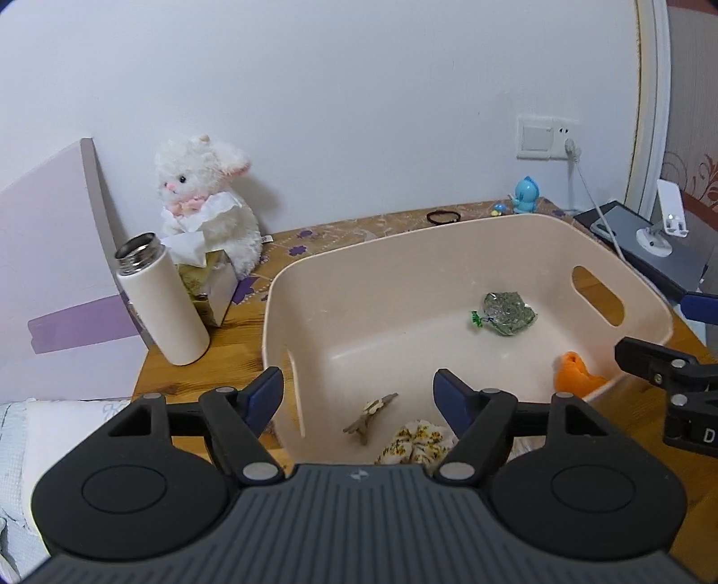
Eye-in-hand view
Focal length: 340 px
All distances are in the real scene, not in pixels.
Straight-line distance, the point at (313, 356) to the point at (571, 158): 65.8 centimeters.
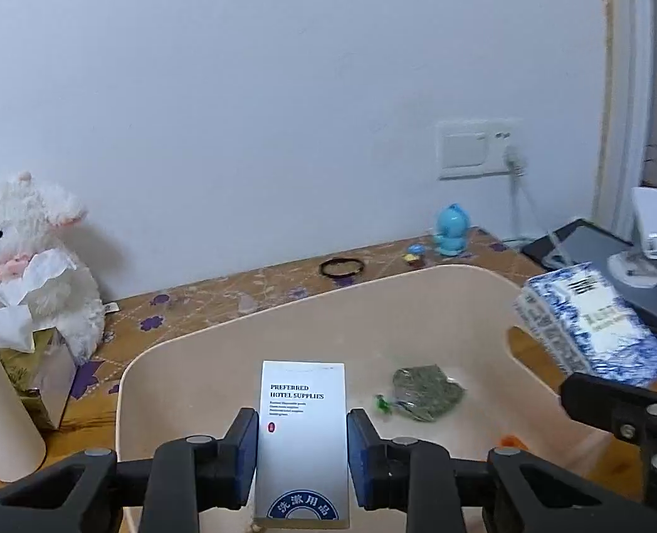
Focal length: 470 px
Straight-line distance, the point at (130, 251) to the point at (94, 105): 19.4 centimeters.
